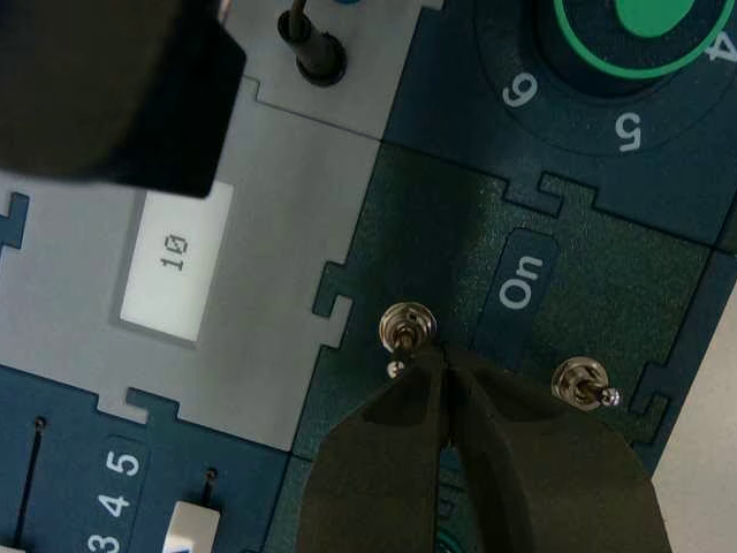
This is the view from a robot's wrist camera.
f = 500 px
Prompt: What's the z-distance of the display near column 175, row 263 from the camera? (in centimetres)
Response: 15.3

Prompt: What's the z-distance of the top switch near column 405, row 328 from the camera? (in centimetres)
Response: 14.6

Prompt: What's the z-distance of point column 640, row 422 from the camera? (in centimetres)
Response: 14.5

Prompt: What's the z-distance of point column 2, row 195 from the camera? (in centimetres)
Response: 15.4

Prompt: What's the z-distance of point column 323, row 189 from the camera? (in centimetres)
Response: 14.4

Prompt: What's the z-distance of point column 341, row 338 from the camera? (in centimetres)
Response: 15.1

